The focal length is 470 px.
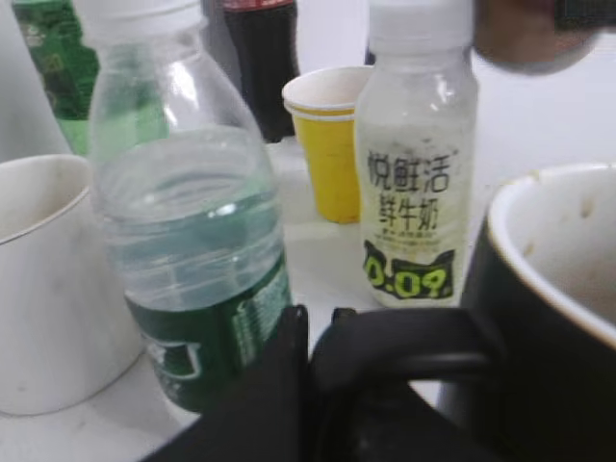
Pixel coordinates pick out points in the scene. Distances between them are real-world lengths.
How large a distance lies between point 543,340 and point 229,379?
11.6 cm

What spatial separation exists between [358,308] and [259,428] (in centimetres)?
17.3

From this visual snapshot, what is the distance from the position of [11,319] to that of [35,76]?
0.218 meters

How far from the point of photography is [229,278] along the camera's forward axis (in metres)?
0.143

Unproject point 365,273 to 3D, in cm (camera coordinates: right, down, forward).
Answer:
(2.8, 2.9, 23.6)

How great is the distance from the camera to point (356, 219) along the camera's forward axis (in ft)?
0.989

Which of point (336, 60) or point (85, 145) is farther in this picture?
point (336, 60)

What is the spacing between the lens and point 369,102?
18.6cm

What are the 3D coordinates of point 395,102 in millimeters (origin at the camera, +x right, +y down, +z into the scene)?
(33, -42, 178)

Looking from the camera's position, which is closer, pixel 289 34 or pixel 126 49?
pixel 126 49

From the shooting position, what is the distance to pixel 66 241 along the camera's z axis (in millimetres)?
189

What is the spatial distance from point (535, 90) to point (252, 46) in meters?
0.271

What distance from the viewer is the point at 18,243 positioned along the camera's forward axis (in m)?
0.178

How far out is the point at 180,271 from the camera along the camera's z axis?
13.8 centimetres

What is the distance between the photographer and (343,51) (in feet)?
1.797

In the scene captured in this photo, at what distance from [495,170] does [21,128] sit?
13.40 inches

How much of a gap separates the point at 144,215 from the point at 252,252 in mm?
34

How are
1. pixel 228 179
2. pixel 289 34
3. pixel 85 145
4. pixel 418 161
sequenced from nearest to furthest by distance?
pixel 228 179 → pixel 418 161 → pixel 85 145 → pixel 289 34

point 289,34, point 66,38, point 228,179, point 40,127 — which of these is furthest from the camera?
point 289,34

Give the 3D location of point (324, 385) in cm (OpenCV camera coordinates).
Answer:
(0.3, 2.6, 7.2)

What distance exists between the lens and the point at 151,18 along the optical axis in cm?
11.2

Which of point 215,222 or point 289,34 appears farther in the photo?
point 289,34

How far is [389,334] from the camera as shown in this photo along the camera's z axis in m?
0.073
